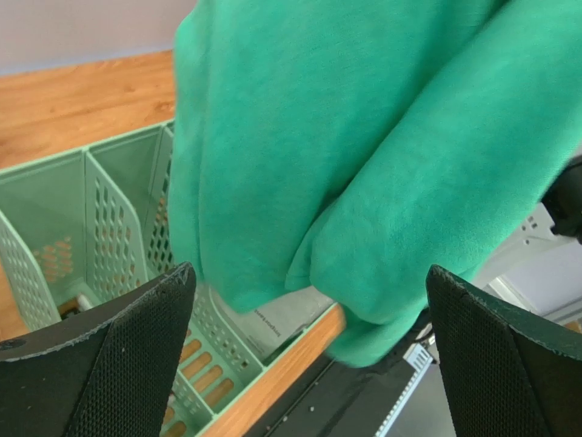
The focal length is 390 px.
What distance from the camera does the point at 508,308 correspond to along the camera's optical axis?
9.8 centimetres

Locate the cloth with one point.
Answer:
[356, 145]

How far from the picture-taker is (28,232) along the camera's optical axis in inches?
15.20

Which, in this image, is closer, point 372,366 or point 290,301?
point 290,301

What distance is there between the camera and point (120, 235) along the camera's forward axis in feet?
1.266

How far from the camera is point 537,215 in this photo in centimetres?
47.4

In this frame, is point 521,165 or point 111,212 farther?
point 111,212

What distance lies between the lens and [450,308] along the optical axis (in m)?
0.120

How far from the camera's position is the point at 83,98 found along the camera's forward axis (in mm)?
737

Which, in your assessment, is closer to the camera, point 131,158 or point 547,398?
point 547,398

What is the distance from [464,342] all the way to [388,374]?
0.598 meters

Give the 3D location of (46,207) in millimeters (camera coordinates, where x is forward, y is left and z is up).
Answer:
(377, 227, 10)

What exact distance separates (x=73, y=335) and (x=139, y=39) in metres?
0.903

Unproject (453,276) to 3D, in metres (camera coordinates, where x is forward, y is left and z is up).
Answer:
(0.125, -0.053, -0.019)

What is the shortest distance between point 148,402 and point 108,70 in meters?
0.840

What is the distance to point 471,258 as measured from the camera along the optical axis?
0.639 feet

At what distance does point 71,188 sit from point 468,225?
35.2 cm

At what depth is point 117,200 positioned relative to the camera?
1.148 feet
